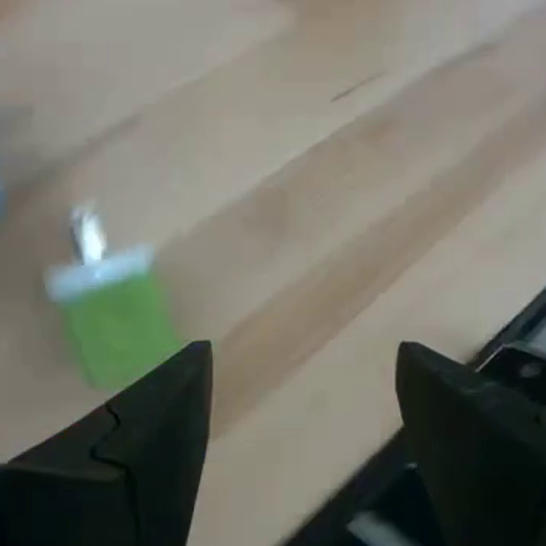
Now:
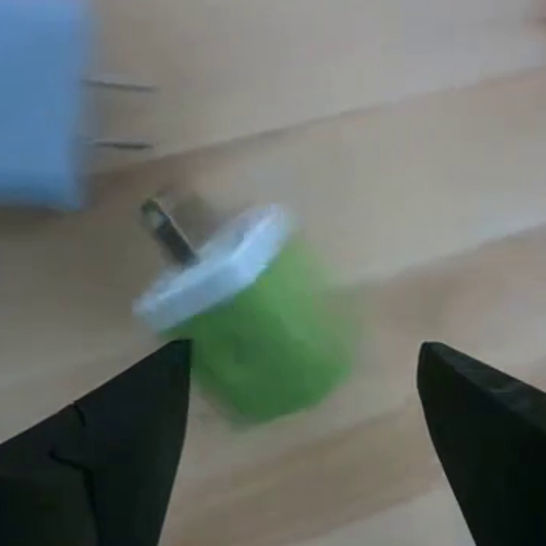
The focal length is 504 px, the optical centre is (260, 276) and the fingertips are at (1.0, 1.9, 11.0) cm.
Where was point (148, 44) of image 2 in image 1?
[10, 84]
